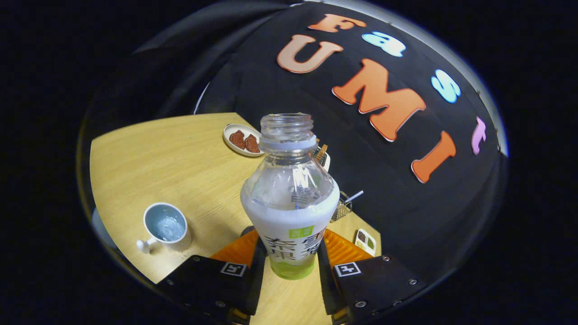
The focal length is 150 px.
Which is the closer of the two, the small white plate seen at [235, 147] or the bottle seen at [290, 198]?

bottle

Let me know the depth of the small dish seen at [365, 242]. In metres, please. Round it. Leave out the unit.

0.51

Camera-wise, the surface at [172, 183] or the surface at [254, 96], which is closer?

surface at [172, 183]

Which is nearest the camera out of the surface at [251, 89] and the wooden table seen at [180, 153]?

wooden table seen at [180, 153]

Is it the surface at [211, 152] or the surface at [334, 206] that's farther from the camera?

surface at [211, 152]

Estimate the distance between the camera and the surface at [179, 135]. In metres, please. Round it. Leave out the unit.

0.45

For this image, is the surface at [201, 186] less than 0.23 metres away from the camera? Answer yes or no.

No.

